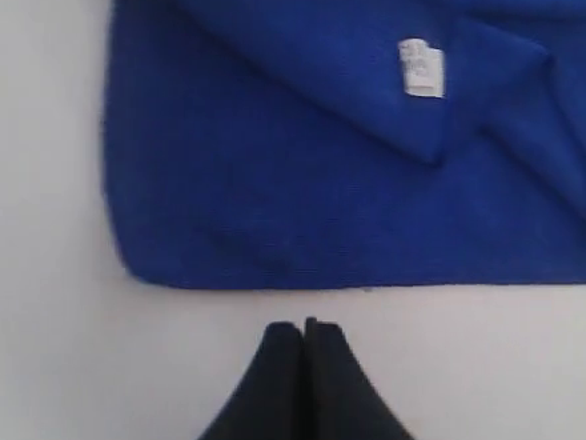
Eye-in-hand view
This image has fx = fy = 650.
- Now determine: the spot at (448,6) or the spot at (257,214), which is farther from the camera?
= spot at (448,6)
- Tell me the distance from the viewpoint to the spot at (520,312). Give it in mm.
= 288
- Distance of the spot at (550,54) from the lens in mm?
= 310
